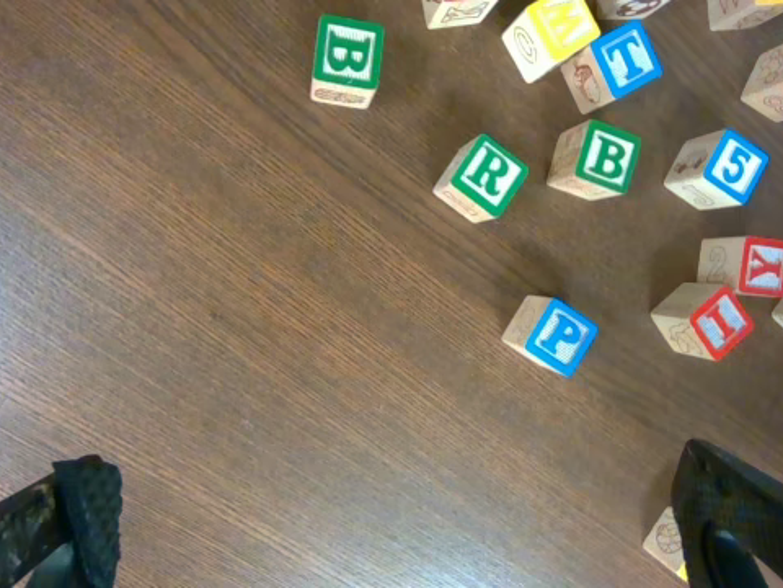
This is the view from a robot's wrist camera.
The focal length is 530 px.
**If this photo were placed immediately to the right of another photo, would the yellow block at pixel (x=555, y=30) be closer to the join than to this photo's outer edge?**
no

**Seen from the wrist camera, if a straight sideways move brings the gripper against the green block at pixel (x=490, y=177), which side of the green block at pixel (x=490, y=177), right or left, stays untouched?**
right

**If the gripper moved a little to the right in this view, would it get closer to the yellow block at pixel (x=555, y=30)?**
yes

